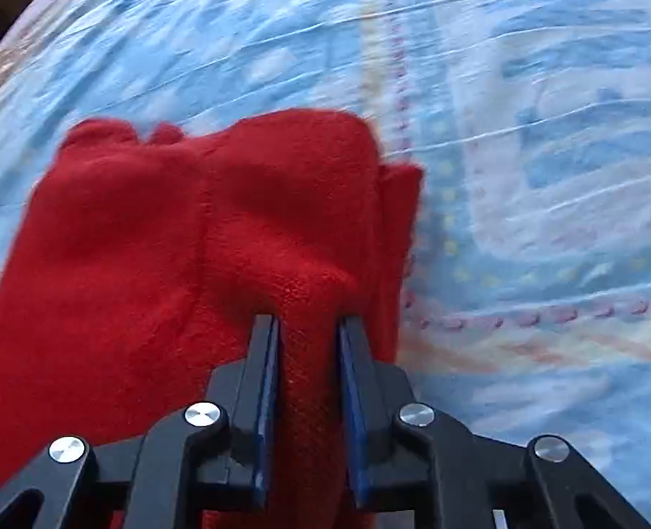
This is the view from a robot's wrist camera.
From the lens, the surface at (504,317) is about 14 cm away.
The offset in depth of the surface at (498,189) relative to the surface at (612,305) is 3 cm.
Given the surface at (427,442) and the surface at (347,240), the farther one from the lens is the surface at (347,240).
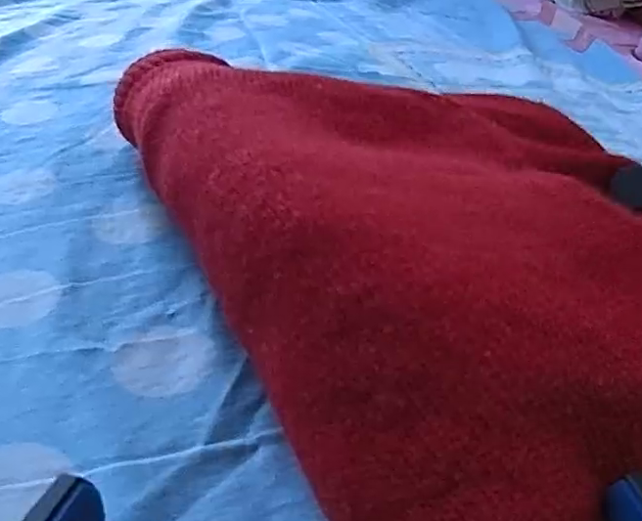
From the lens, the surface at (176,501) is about 13 cm away.
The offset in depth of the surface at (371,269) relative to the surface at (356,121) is -8 cm.
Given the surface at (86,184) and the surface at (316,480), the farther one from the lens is the surface at (86,184).
